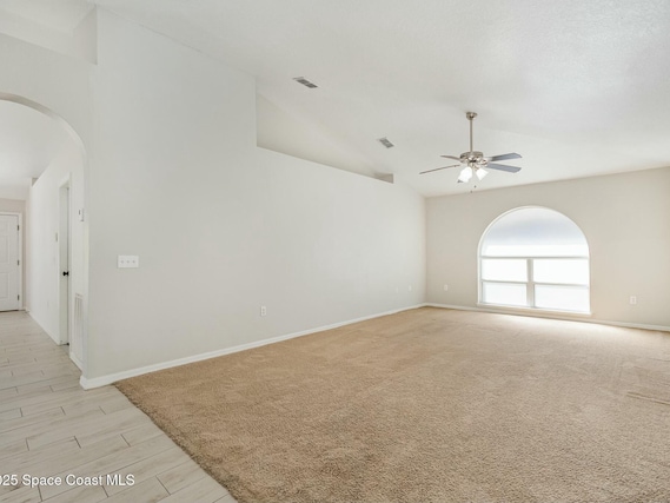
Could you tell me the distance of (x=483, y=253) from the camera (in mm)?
6958

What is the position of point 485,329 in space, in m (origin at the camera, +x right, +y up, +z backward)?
(2.45, -1.26, -5.20)

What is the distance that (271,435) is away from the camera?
7.29ft

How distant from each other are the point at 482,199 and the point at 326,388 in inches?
218

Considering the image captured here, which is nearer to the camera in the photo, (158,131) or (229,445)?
(229,445)

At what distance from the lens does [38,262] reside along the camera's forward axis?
20.1 feet

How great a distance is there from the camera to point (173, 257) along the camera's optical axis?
3694 millimetres

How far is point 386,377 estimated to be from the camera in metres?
3.22

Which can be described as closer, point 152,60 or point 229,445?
point 229,445

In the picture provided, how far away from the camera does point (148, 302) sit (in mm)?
3516

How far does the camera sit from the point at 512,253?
6.57 meters

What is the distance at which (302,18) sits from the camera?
3.19 meters

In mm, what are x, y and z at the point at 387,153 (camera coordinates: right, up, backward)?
(989, 1797, -6001)

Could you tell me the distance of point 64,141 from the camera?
444cm

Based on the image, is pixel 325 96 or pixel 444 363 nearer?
pixel 444 363

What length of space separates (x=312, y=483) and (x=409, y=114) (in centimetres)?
443

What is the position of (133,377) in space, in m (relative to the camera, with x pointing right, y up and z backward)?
(-1.97, -1.24, -3.33)

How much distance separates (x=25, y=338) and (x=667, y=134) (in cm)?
901

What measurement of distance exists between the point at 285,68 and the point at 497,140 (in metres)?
3.19

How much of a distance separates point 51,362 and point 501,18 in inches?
222

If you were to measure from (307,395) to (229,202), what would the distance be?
98.7 inches

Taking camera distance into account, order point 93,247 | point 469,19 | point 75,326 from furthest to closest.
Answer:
point 75,326 → point 93,247 → point 469,19

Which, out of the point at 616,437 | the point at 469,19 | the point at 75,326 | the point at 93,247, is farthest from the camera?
the point at 75,326
